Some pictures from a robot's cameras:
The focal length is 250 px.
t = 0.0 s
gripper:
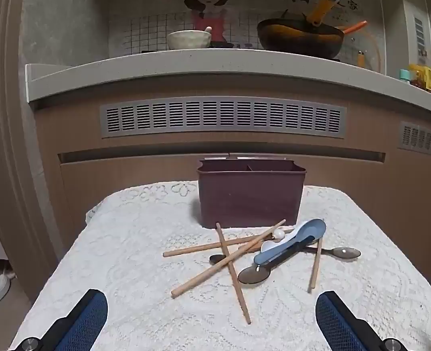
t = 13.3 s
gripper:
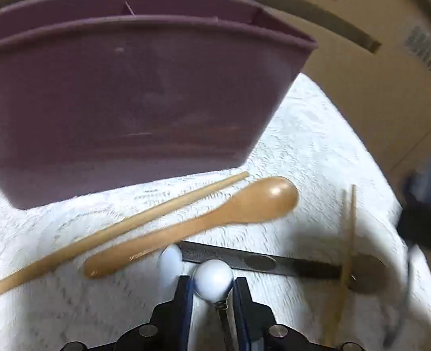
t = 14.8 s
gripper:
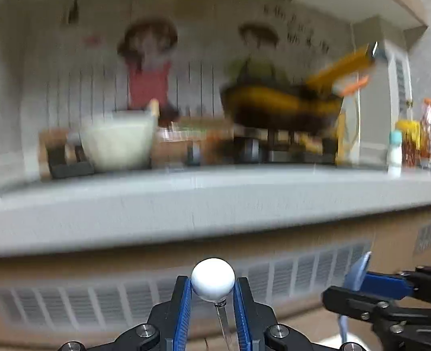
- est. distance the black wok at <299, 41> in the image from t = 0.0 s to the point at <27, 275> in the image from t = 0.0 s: 42.5 in
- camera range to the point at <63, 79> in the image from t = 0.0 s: 18.8 in
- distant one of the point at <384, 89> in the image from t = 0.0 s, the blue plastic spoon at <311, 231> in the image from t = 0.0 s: the point at <384, 89> in the image from t = 0.0 s
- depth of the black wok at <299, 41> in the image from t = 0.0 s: 25.8 in
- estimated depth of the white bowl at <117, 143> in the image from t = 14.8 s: 11.6 in
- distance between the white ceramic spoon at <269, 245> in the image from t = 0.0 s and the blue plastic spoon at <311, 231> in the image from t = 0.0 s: 3.4 in
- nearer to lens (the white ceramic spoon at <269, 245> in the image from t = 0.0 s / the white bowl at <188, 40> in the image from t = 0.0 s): the white ceramic spoon
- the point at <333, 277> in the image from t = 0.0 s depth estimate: 11.9 in
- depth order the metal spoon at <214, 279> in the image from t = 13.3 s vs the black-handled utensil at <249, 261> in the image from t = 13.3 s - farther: the black-handled utensil
